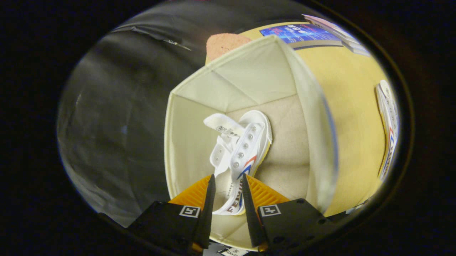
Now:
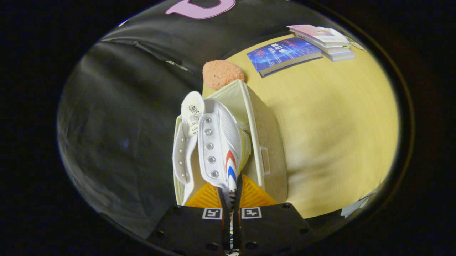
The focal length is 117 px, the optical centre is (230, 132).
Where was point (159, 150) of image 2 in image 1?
[152, 137]
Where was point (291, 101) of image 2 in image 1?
[318, 82]
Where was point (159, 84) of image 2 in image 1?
[155, 62]
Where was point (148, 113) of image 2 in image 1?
[139, 94]
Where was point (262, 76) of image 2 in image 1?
hidden
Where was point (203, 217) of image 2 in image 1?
on the gripper
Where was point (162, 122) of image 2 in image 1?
[156, 103]
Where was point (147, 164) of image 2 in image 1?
[138, 154]
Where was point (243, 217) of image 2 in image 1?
on the gripper
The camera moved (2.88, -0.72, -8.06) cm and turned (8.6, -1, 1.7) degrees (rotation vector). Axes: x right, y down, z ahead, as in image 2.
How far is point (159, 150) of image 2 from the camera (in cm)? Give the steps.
Same point in image 1: (152, 137)
Lens distortion: too large to triangulate
Depth by eye ≈ 44.7 cm
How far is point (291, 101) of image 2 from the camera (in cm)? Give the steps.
Same point in image 1: (318, 82)
Lens distortion: too large to triangulate
Depth by eye ≈ 27.5 cm
